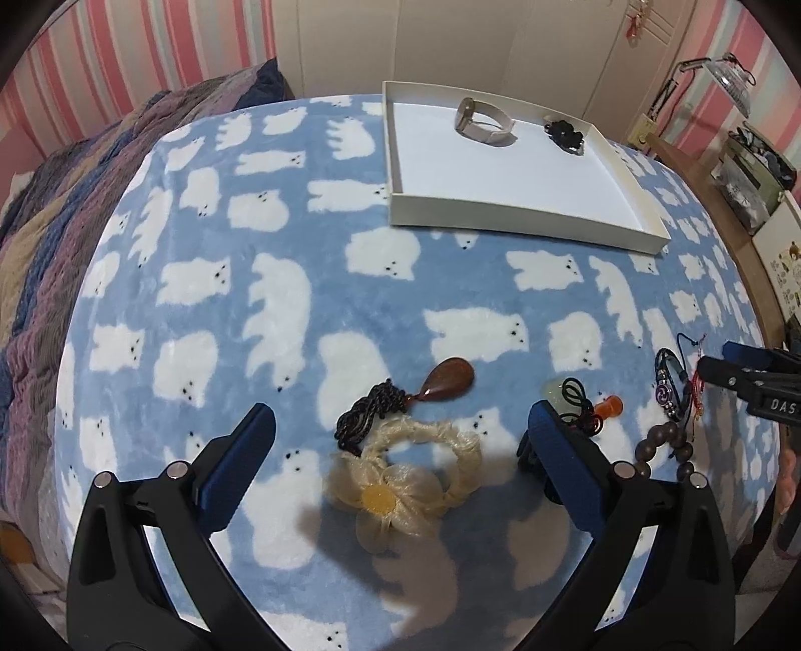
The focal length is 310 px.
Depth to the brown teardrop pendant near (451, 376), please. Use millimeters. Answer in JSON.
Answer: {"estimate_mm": 187}
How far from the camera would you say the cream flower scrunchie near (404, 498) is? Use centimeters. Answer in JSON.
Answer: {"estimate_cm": 13.8}
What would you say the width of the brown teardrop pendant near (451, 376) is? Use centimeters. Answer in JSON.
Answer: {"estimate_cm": 2.3}
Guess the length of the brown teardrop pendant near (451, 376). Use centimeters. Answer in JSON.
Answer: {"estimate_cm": 3.4}
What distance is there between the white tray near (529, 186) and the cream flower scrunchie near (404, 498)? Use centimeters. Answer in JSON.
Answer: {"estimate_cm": 30.8}
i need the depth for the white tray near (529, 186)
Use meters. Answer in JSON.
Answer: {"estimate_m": 0.287}
